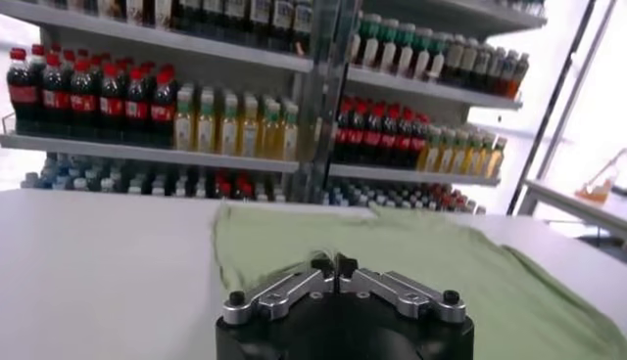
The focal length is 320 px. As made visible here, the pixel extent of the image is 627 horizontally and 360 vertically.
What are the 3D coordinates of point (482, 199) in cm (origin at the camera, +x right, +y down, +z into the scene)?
(111.3, 9.1, 212.0)

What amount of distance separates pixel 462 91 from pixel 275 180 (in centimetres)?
86.0

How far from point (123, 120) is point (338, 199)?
0.81 m

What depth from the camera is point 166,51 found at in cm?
122.9

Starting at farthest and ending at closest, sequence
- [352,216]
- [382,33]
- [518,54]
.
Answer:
[518,54]
[382,33]
[352,216]

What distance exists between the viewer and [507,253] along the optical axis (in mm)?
624

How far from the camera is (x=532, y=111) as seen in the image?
2071 millimetres

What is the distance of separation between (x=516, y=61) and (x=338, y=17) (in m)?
0.87

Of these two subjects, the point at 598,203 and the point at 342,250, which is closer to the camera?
the point at 342,250

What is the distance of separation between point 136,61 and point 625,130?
3267 mm

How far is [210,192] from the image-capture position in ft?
3.89

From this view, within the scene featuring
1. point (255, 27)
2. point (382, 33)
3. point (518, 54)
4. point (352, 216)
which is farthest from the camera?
point (518, 54)

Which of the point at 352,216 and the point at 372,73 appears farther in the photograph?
the point at 372,73

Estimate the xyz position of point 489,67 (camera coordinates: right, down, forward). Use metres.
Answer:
(0.736, -0.491, 1.344)

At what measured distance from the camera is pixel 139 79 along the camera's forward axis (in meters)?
0.98

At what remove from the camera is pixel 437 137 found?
52.78 inches

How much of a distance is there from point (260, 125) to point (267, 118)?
0.04 meters

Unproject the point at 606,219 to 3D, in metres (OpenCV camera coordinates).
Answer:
(0.940, 0.110, 1.027)

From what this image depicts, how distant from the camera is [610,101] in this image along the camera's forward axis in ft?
7.66

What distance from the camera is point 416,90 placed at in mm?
1237

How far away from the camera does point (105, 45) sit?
1173mm

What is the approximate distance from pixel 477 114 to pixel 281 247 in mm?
1694

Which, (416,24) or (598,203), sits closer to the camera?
(598,203)
